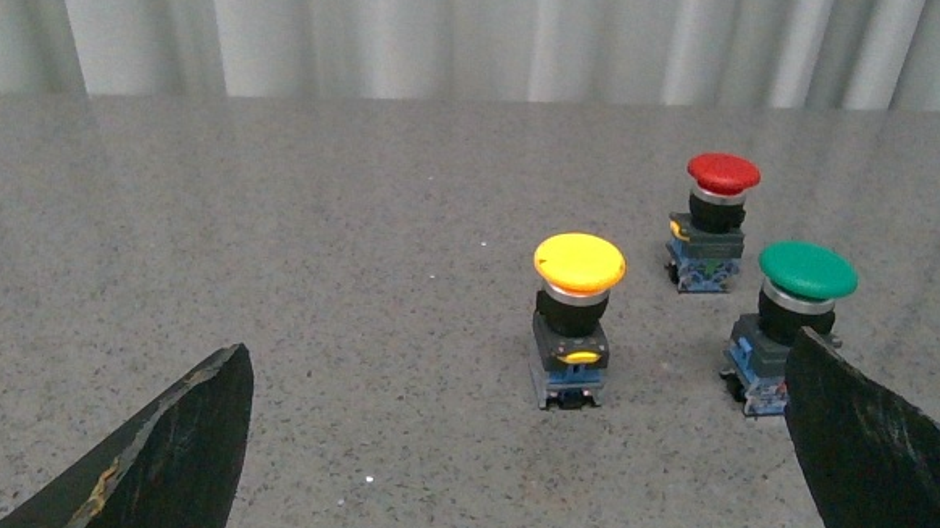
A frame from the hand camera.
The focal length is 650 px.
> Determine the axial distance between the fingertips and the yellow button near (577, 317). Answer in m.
0.141 m.
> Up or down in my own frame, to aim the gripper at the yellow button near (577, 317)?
Down.
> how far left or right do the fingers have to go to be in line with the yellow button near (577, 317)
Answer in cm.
Right: 4.6 cm.
